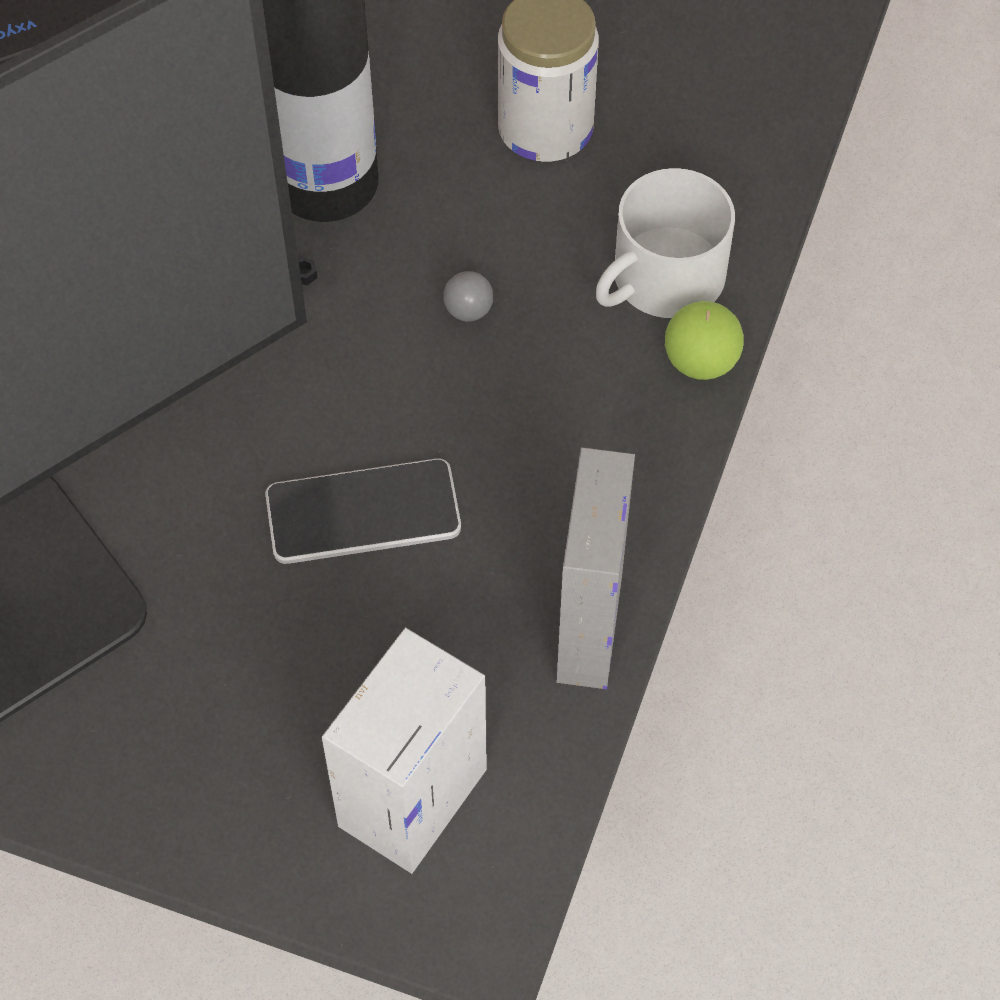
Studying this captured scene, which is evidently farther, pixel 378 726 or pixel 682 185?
pixel 682 185

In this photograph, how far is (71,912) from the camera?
88.00 inches

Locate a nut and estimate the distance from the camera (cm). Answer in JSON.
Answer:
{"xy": [310, 266], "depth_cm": 169.9}

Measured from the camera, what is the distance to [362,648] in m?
1.533

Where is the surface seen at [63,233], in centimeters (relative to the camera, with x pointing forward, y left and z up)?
(128.2, 26.8, 16.3)

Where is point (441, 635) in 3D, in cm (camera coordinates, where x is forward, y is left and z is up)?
(153.8, 4.3, -10.0)

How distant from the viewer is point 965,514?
2480mm

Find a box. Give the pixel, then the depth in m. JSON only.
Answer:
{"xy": [407, 749], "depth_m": 1.322}

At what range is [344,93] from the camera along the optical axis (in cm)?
160.4

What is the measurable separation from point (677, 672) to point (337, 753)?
3.563 ft

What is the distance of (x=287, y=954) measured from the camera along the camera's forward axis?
221.2cm

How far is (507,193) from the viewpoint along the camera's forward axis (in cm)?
174.4

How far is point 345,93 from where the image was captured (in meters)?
1.605

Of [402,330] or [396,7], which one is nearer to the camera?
[402,330]

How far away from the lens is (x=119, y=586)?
5.077 feet

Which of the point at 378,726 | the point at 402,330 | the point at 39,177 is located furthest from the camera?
the point at 402,330

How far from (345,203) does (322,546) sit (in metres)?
0.315

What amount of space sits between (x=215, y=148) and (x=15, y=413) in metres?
0.228

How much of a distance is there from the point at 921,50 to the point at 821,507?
0.742m
